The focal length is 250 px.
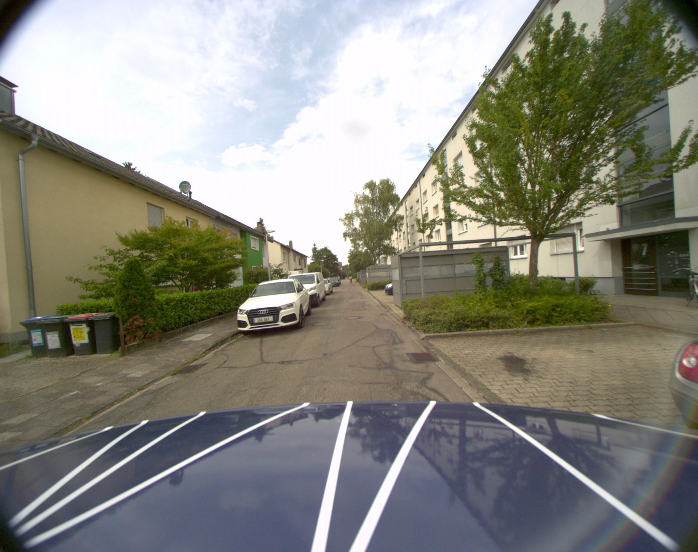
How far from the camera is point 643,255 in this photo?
887cm

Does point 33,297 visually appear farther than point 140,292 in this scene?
Yes

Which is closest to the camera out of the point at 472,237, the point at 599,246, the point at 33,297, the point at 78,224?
the point at 33,297

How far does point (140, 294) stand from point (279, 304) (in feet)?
10.7

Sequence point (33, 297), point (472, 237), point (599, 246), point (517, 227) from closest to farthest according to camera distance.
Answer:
1. point (517, 227)
2. point (33, 297)
3. point (599, 246)
4. point (472, 237)

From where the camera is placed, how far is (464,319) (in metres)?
5.93

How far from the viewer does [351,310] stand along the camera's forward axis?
11495 millimetres

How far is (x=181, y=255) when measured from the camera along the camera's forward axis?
8500 mm

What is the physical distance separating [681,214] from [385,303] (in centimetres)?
1088

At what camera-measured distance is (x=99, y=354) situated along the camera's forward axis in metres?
5.45

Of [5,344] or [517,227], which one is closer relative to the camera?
[517,227]

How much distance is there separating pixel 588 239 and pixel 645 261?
7.58 feet

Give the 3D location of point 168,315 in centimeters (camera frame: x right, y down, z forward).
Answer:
(-510, 104, 688)

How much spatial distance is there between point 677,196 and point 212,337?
14.8 meters

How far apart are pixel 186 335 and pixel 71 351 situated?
2.29 metres

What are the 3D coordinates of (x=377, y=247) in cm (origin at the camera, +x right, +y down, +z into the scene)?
(392, -453, 3509)

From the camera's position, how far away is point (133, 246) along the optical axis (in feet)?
27.3

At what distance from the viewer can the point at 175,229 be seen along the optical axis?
8.89 m

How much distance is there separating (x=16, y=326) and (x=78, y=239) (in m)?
3.02

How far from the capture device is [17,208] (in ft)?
21.6

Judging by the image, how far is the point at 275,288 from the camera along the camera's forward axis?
27.3ft

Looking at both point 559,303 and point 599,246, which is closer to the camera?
point 559,303

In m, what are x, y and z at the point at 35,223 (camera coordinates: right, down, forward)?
(-8.97, -1.58, 6.97)
